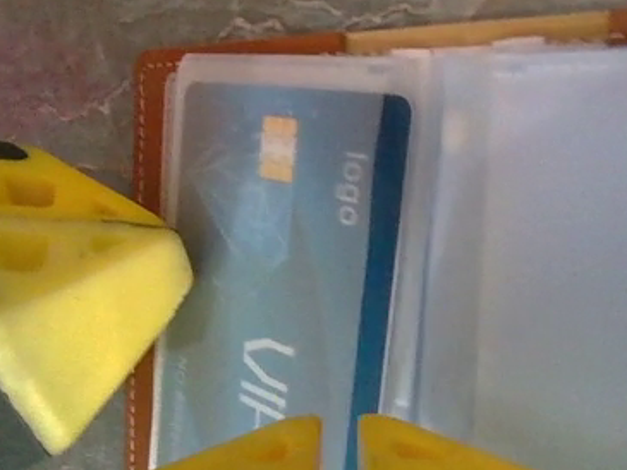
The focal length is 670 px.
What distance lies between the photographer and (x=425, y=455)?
0.262 ft

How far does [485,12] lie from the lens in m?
0.096

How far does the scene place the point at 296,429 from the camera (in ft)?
0.280

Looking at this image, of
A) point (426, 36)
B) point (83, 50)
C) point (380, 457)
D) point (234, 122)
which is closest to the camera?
point (380, 457)

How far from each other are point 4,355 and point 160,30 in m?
0.076

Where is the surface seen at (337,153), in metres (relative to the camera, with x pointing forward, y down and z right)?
(0.110, -0.013, 0.004)

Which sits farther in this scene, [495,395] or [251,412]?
[251,412]

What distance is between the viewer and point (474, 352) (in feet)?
0.323

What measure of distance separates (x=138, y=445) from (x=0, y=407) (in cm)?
6.4

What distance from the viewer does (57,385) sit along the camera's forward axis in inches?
4.44

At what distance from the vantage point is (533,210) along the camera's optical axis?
88 millimetres

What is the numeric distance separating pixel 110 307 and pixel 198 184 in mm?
31

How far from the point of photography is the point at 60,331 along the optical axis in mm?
110

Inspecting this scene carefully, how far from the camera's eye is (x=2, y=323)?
10.1 centimetres

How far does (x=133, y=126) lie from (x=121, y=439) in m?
0.081

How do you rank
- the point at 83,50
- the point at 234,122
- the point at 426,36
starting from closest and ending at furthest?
the point at 426,36
the point at 234,122
the point at 83,50

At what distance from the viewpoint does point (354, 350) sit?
113 millimetres

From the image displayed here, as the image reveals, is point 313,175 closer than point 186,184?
Yes

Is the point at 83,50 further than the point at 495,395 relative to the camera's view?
Yes

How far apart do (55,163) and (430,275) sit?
3.12 inches

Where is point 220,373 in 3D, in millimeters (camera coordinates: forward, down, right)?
(138, 28, -19)

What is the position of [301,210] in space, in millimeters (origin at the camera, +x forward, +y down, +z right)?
(117, -4, -2)

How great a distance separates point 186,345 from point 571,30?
0.324 ft
